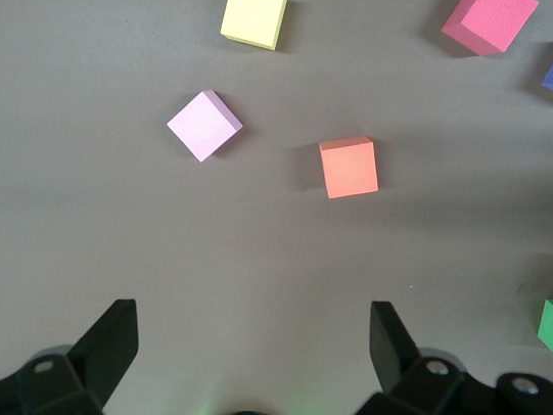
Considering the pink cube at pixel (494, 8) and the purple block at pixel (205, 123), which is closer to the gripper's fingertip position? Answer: The purple block.
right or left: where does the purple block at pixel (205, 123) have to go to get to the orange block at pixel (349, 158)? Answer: Right.
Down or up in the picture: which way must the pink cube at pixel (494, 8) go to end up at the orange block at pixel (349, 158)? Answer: Down.
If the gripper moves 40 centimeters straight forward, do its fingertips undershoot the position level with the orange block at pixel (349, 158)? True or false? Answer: False.
